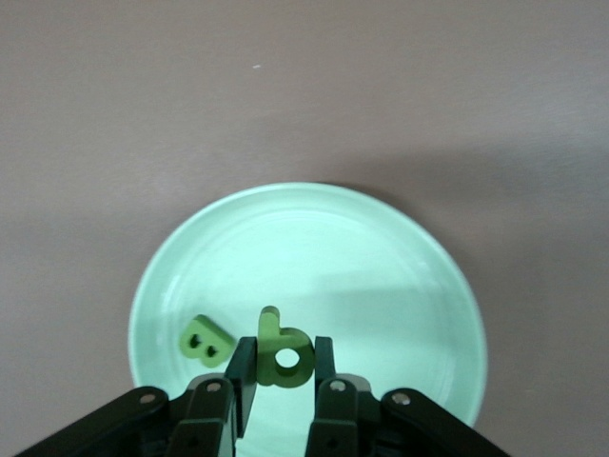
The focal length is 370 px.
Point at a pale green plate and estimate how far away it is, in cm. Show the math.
Position in the image: (352, 273)
Edge pixels: (141, 281), (477, 311)
Size in pixels = sqrt((477 - 141)**2 + (311 - 281)**2) = 337 px
True size ~ 18.4 cm
Distance from the camera = focal length * true size / size in pixels = 370 * 18.4 / 337 = 20.2 cm
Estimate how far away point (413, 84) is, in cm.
20.3
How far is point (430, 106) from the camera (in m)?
0.203
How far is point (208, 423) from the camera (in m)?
0.093
